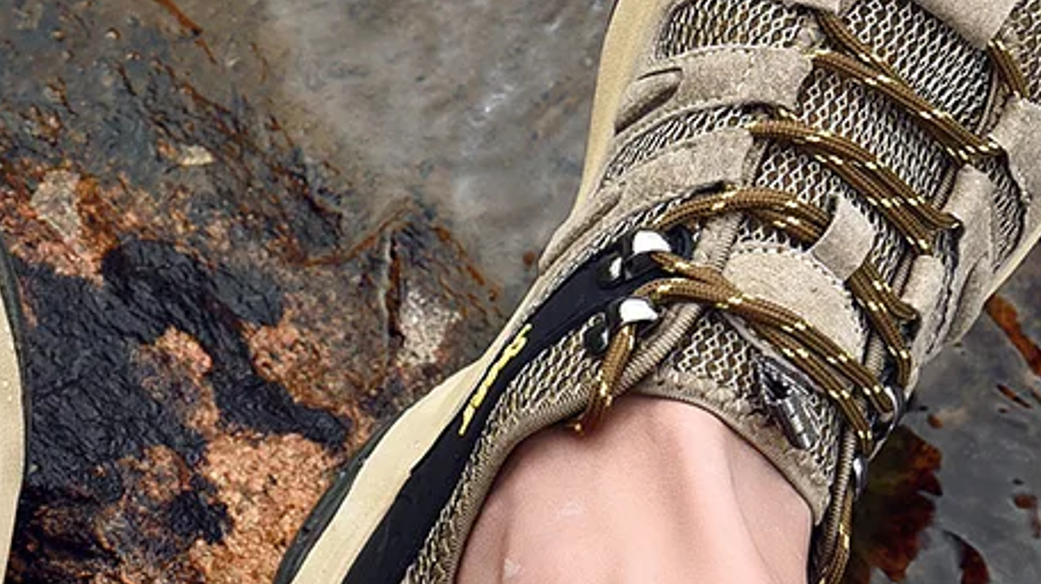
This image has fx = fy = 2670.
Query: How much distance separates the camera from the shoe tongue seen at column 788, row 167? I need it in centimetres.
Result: 54 centimetres
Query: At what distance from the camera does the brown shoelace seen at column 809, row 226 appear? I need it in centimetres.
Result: 53 centimetres
